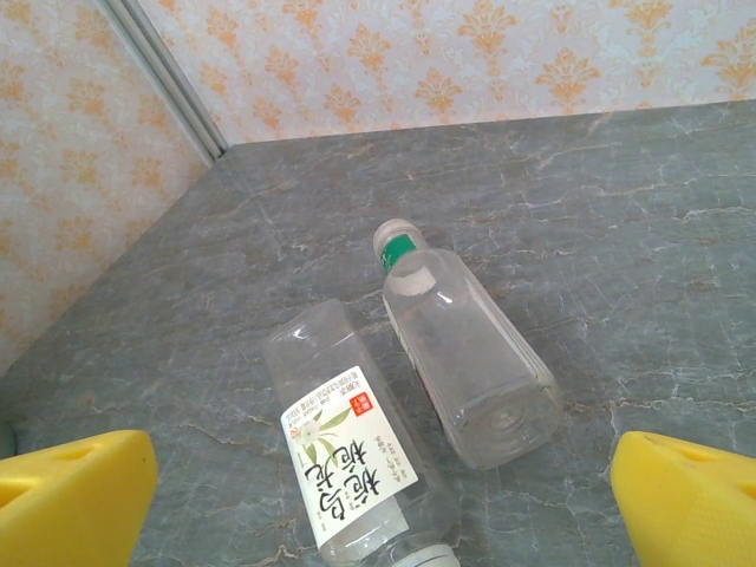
Operator: Judging by the image, how wide do you think the flower-printed label located at <350, 460> is? Use mm. Tell me briefly.
Robot: I'd estimate 56 mm.
Operator: Would a 120 mm slot accommodate the white-label bottle located at <491, 390> widthwise? Answer yes or no.
Robot: yes
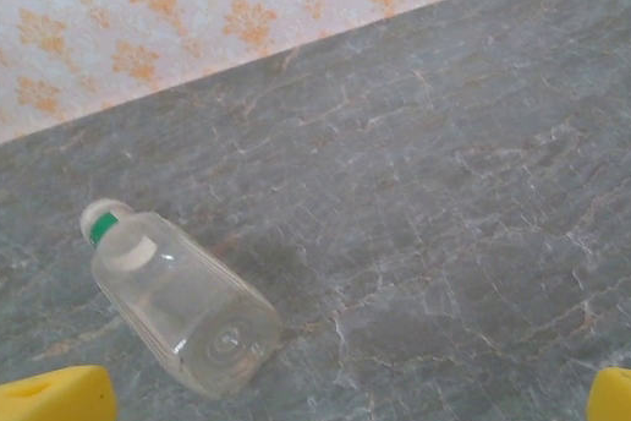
Operator: Judging by the image, how wide do you think the bottle is? Use mm. Tell me briefly.
Robot: I'd estimate 56 mm.
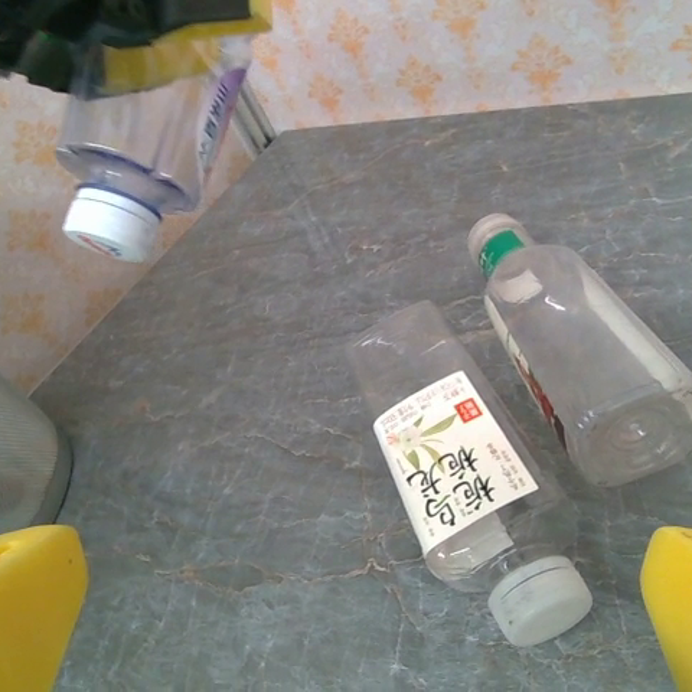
Operator: Judging by the image, how wide do you think the white label located at <457, 467> is? Use mm. Tell me briefly.
Robot: I'd estimate 57 mm.
